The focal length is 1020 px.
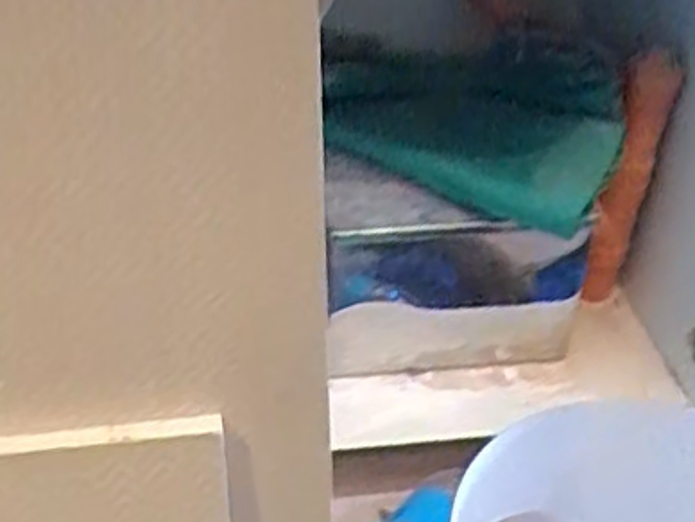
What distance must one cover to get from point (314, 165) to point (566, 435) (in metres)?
0.477

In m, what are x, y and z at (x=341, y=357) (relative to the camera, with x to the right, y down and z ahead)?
(-0.008, 0.125, 1.325)

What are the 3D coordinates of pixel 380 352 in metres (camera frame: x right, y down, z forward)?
(0.044, 0.122, 1.363)

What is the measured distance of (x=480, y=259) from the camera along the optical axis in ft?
4.379

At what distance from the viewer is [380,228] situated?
4.066ft

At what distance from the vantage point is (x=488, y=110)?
1.368 meters

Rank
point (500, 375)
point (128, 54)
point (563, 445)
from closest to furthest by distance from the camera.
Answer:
1. point (128, 54)
2. point (563, 445)
3. point (500, 375)

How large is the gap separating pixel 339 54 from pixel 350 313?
347 mm

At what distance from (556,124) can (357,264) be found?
1.022ft

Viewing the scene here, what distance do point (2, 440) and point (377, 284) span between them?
925mm

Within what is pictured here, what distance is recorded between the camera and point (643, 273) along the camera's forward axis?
4.636 ft

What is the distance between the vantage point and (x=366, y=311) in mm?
1395

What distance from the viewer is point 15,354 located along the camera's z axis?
0.489 m

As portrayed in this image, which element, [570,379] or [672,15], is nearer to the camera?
[672,15]

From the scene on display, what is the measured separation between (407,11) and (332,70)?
0.434 feet

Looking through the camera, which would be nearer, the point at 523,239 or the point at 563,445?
the point at 563,445

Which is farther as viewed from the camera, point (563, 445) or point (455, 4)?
point (455, 4)

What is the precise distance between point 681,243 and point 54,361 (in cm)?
103.5

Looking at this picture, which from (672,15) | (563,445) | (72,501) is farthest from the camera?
(672,15)

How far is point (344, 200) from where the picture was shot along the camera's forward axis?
1261 millimetres

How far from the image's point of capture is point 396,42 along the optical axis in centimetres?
136.3

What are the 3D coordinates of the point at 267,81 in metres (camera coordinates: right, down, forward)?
(-0.033, -0.073, 0.418)

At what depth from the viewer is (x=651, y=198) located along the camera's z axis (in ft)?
4.531
